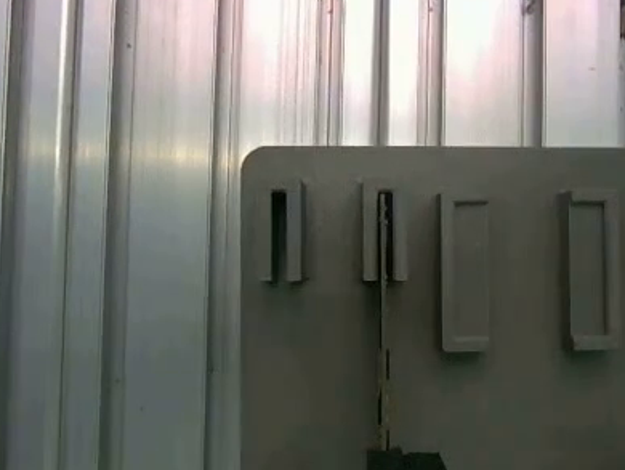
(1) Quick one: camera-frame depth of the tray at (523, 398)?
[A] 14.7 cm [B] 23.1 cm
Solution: [B] 23.1 cm
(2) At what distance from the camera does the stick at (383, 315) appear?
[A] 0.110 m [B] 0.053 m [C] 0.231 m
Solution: [C] 0.231 m
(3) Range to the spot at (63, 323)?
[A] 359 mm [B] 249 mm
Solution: [B] 249 mm
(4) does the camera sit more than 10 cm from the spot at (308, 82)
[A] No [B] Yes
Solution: [B] Yes
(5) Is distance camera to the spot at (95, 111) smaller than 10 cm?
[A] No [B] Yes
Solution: [A] No
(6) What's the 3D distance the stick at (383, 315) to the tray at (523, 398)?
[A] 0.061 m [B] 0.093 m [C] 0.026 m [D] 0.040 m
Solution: [A] 0.061 m
